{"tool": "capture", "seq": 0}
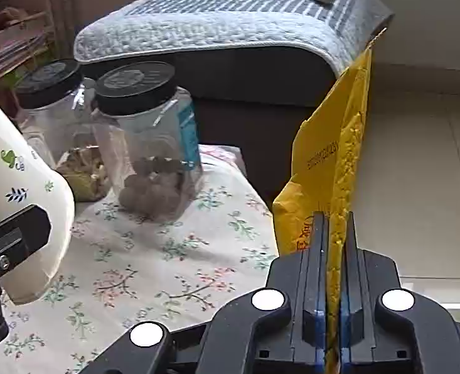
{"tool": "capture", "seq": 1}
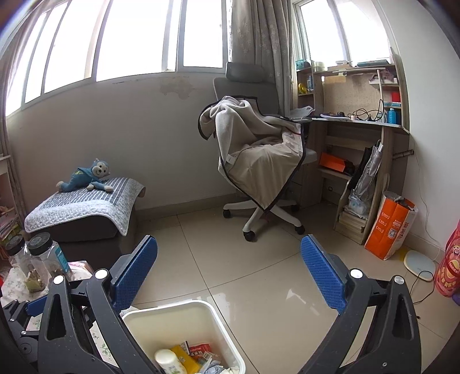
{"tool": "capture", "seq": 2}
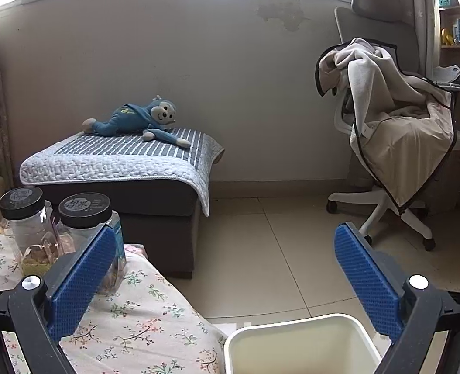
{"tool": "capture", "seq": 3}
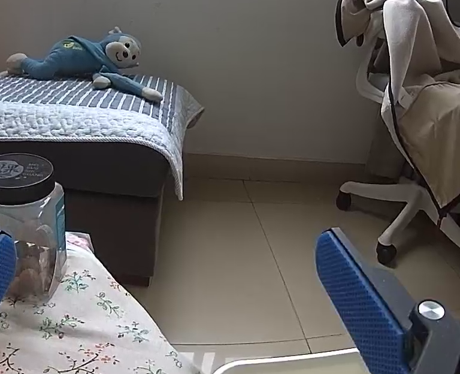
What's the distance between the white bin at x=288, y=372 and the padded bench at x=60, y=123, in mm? My estimate is 553 mm.
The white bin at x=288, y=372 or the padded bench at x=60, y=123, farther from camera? The farther one is the padded bench.
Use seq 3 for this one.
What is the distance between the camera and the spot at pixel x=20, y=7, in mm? I'd estimate 982 mm.
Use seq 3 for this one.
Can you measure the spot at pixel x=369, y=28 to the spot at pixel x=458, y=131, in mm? Roughly 456 mm.
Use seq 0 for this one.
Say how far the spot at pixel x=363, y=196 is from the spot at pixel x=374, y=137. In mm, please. My estimate is 241 mm.
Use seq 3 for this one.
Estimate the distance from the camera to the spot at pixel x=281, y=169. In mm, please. Its depth is about 1420 mm.
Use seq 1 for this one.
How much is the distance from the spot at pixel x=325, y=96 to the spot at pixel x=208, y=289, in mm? Straight line: 1692 mm.
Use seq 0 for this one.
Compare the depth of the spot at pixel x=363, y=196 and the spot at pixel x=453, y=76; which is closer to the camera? Going with the spot at pixel x=363, y=196.
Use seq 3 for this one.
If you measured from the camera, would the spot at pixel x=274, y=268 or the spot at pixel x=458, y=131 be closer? The spot at pixel x=458, y=131 is closer to the camera.
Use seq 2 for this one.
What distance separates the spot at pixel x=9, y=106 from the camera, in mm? 1060 mm from the camera.
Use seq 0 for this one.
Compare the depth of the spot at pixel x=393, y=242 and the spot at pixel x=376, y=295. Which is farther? The spot at pixel x=393, y=242 is further away.
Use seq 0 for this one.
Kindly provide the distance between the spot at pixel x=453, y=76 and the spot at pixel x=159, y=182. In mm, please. They're about 1077 mm apart.
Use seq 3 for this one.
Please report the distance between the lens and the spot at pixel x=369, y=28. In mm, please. Around 1018 mm.
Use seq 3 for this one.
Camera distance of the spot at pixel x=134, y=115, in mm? Approximately 676 mm.
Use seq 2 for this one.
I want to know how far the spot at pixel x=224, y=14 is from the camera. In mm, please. Somewhere near 1050 mm.
